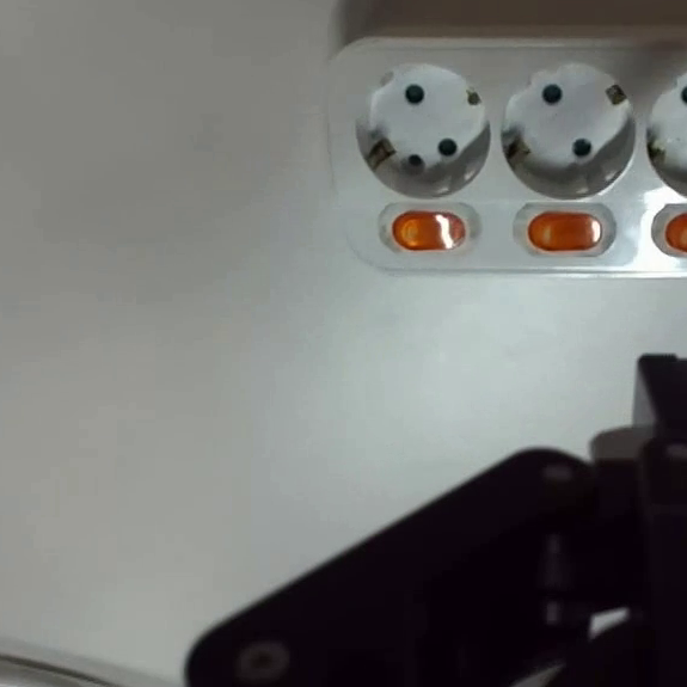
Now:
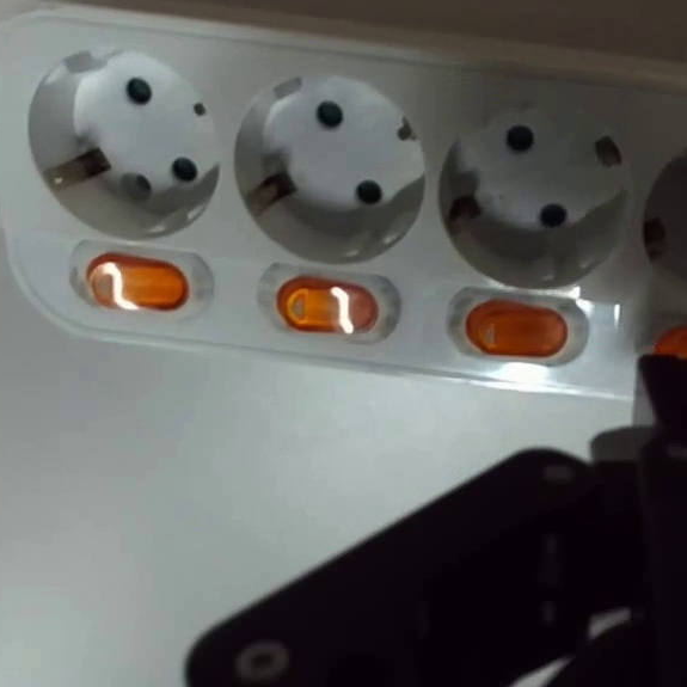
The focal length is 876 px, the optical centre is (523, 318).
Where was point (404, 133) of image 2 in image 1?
[617, 98]
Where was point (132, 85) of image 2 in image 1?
[409, 90]
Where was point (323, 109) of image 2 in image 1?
[547, 90]
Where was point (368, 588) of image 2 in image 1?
on the gripper
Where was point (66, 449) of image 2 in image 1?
[343, 375]
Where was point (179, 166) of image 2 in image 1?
[443, 145]
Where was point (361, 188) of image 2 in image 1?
[576, 145]
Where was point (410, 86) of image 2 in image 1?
[618, 65]
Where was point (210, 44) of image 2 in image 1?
[482, 53]
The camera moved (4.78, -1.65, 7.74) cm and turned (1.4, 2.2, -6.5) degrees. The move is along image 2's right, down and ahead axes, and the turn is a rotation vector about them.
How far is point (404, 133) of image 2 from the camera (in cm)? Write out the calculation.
Same point in image 1: (617, 98)
Lens distortion: small
Without the rotation = (617, 98) rotated by (-1.4, -2.2, 6.5) degrees = (606, 131)
Shift in x = 606 - 404 = 202 px
Pixels from centre = 606 - 523 = 83 px
Depth = (focal length · move right - pixels from centre · move ahead) / shift = (876 · 4.78 - 83 · 7.74) / 202 = (4187.28 - 642.42) / 202 = 3544.86 / 202 = 17.5 cm
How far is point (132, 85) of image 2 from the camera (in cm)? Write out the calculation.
Same point in image 1: (409, 90)
Lens distortion: small
Without the rotation = (409, 90) rotated by (-1.4, -2.2, 6.5) degrees = (401, 98)
Shift in x = 401 - 132 = 269 px
Pixels from centre = 401 - 523 = -122 px
Depth = (focal length · move right - pixels from centre · move ahead) / shift = (876 · 4.78 - (-122) · 7.74) / 269 = (4187.28 - (-944.28)) / 269 = 5131.56 / 269 = 19.1 cm
